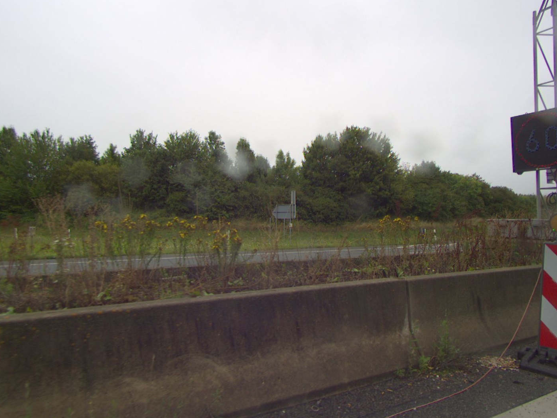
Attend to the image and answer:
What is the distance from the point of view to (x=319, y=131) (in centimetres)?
5144

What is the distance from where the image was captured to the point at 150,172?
47939 mm

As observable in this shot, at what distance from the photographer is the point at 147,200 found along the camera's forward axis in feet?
154

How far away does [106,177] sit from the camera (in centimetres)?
4561

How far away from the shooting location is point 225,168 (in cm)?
4908

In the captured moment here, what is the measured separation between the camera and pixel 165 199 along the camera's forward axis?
4509 cm

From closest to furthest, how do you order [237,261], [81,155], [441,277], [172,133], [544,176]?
[441,277], [237,261], [544,176], [172,133], [81,155]

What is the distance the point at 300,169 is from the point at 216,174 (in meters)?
10.9

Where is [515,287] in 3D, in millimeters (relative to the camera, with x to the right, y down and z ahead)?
(2777, 892, 4843)

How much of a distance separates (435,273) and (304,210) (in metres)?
40.8

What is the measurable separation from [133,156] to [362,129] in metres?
28.1

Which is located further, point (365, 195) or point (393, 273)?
point (365, 195)

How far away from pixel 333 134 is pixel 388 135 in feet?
22.3

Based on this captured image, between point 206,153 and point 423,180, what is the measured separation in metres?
27.6

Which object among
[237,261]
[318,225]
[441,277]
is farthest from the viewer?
[318,225]

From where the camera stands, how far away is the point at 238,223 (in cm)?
4300

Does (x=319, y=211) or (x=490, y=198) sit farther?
(x=490, y=198)

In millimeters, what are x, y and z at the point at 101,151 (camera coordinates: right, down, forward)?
(-24404, -7665, 52065)

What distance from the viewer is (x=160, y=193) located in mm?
45797

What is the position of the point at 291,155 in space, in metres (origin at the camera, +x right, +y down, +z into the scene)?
(1.68, -7.09, 54.55)

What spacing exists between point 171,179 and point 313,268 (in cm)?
4282

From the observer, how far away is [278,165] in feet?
170

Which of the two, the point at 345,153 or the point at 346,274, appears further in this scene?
the point at 345,153
